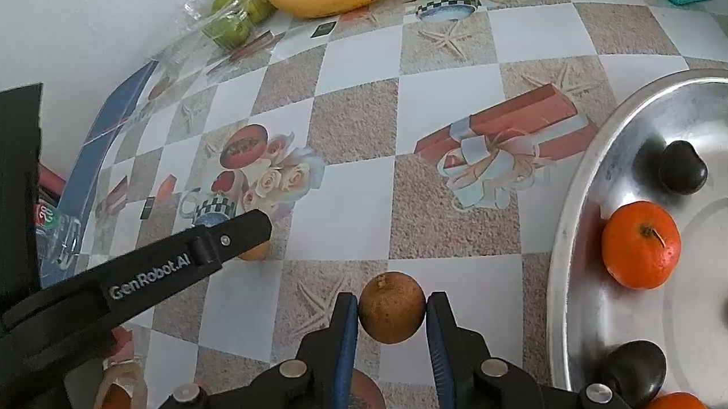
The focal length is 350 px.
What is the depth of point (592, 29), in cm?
18.6
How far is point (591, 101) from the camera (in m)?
0.168
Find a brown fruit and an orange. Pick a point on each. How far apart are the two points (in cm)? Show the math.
Brown fruit: at (390, 309), depth ≈ 11.8 cm
Orange: at (641, 239), depth ≈ 11.1 cm
Difference across the image ≈ 10.1 cm
Depth difference = 11.8 − 11.1 = 0.7 cm
Total distance = √(difference across the image² + depth difference²) = √(10.1² + 0.7²) = 10.1 cm
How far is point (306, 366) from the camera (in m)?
0.079
